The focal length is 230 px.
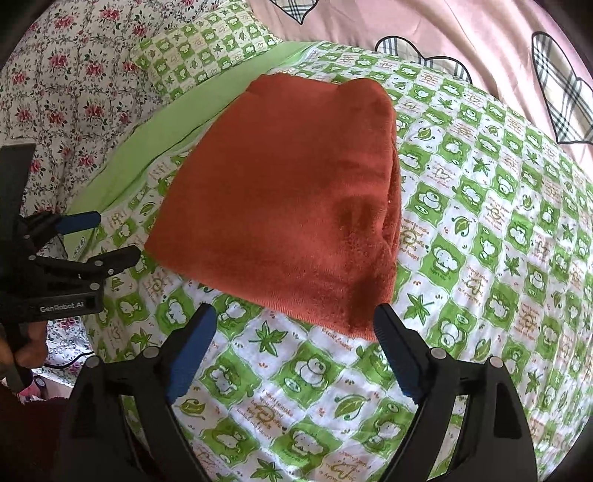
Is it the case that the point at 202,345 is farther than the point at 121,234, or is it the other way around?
the point at 121,234

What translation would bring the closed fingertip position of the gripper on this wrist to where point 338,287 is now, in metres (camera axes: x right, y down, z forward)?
(0.031, -0.005, 0.038)

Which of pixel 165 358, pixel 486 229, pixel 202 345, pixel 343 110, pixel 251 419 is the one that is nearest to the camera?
pixel 165 358

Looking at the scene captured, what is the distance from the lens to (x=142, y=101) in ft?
1.450

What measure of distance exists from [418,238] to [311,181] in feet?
0.368

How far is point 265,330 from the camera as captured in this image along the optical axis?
0.178 metres

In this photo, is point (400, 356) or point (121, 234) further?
point (121, 234)

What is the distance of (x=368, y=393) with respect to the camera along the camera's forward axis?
5.72 inches

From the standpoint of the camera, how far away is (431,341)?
152mm

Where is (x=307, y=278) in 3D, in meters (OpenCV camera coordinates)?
(0.009, 0.025, 0.170)

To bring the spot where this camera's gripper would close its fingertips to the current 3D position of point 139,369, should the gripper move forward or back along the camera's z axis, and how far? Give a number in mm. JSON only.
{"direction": "back", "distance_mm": 73}

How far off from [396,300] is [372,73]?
386 millimetres

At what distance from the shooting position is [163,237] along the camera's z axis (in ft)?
0.680

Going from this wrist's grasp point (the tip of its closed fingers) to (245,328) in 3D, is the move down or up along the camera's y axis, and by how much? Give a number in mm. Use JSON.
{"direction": "down", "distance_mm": 33}

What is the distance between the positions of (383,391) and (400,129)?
0.297 metres

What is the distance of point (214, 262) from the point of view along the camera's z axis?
0.187m

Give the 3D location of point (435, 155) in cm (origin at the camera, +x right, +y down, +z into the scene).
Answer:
(17.1, -11.0, 22.6)

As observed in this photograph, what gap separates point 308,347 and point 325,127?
0.702ft

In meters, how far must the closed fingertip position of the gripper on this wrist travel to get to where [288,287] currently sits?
0.040

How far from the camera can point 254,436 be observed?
133 millimetres

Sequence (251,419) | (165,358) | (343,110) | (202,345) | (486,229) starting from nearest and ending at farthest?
(165,358)
(202,345)
(251,419)
(486,229)
(343,110)

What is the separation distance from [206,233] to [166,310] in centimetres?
9.2

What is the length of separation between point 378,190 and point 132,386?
204mm

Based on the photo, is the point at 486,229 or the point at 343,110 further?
the point at 343,110

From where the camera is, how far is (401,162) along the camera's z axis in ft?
0.759

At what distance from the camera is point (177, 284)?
0.208m

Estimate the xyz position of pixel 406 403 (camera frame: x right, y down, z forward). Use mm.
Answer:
(88, 126, 134)
